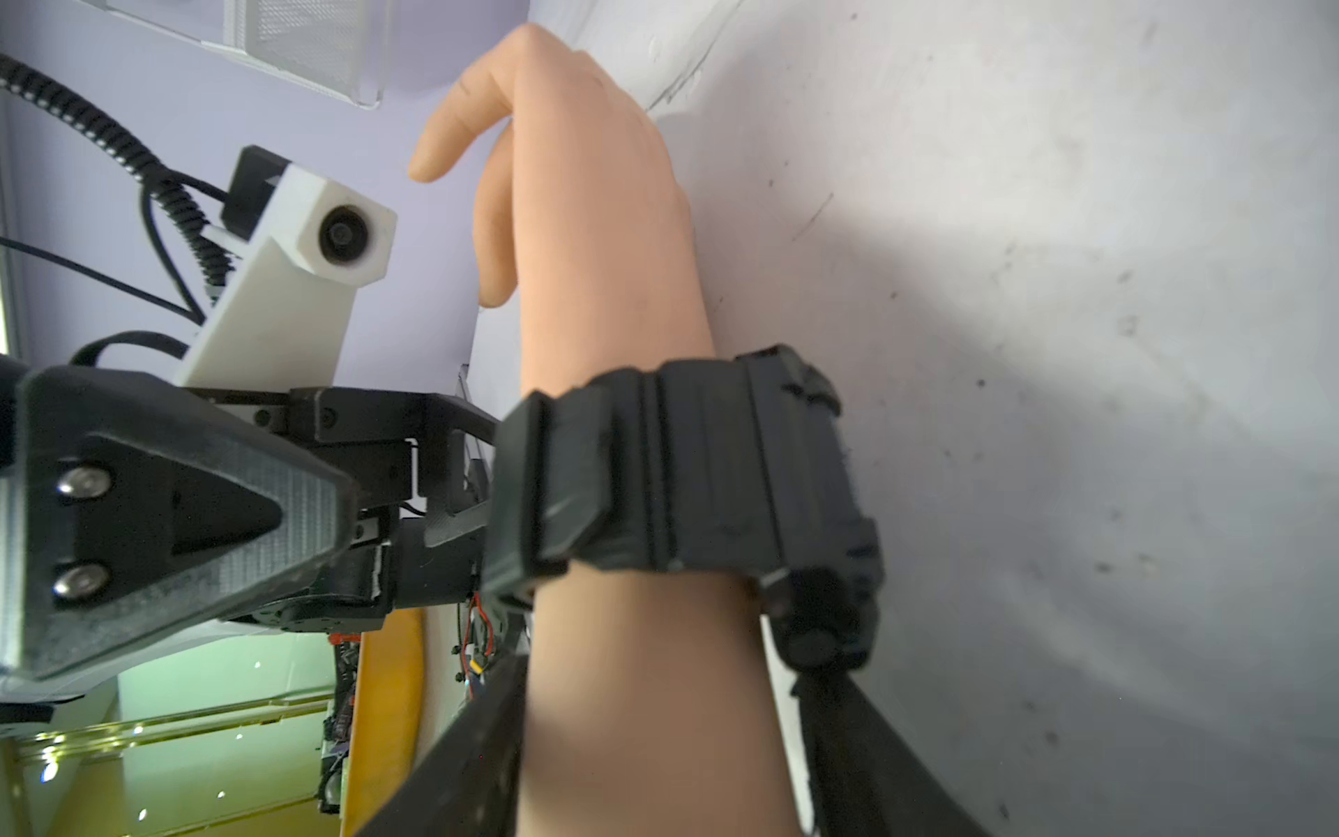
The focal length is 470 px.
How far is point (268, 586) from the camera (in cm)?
10.6
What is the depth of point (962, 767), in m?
0.084
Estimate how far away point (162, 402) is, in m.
0.110
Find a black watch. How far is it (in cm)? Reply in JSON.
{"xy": [681, 469], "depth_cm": 6.9}
